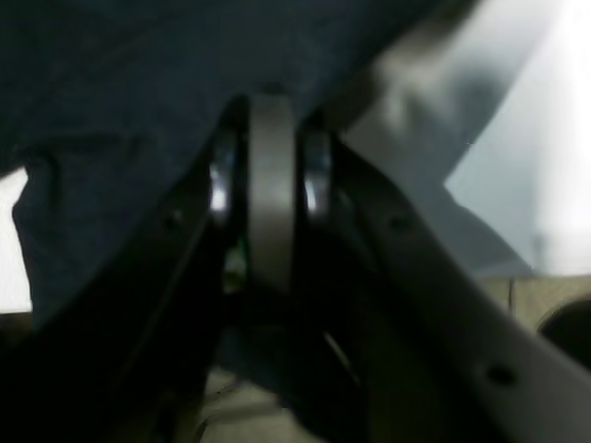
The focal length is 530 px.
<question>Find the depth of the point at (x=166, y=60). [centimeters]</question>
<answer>16.6</answer>
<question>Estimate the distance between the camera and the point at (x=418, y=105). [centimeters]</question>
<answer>15.3</answer>
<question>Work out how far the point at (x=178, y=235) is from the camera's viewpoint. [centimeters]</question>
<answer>8.3</answer>
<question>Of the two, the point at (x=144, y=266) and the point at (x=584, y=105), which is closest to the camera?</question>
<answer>point at (x=144, y=266)</answer>
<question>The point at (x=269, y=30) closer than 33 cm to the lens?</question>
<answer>yep</answer>
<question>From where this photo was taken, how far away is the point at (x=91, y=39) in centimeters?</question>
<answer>17.3</answer>
